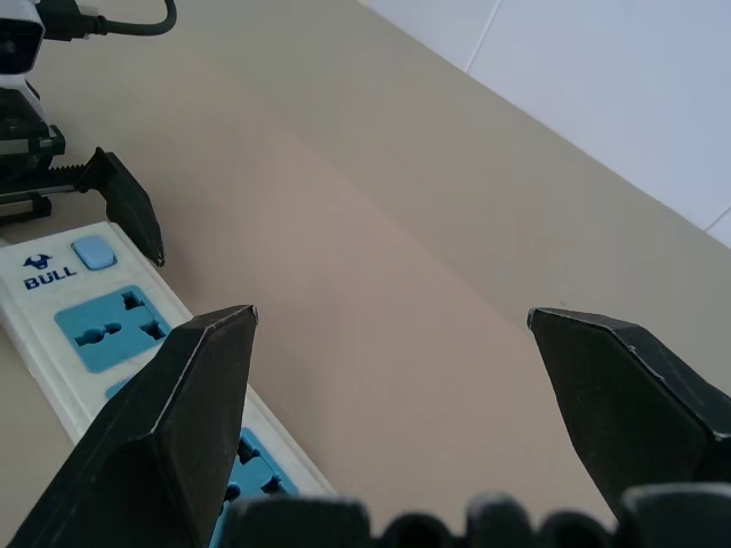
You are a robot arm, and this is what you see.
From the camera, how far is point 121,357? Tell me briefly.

About 7.3 inches from the camera.

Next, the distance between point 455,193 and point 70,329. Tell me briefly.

Looks like 13.1 inches.

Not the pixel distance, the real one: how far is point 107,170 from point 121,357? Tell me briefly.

About 4.6 inches, straight-line.

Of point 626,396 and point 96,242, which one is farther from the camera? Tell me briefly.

Looks like point 96,242.

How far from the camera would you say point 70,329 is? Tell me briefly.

Its depth is about 7.4 inches.

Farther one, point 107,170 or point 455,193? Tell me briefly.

Point 455,193.

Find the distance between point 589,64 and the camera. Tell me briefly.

It's roughly 20.3 inches from the lens.

